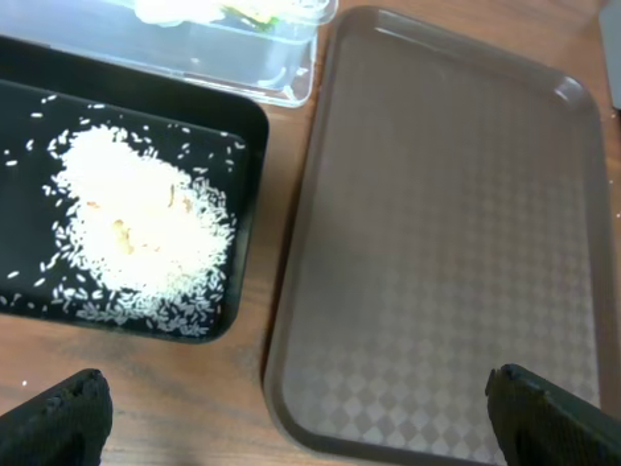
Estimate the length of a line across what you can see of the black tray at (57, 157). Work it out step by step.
Physical size ≈ 18.7 cm
Opposite edges: (33, 316), (73, 55)
Apparent size = √((73 − 33)² + (316 − 55)²) = 264 px
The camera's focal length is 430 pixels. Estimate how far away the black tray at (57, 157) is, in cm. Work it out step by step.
Distance from the camera = focal length × physical size / apparent size = 430 × 18.7 / 264 = 30.5 cm
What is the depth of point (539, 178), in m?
0.42
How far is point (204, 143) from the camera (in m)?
0.35
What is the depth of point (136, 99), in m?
0.33
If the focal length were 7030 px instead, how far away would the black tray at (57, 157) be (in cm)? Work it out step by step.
Distance from the camera = focal length × physical size / apparent size = 7030 × 18.7 / 264 = 498.0 cm
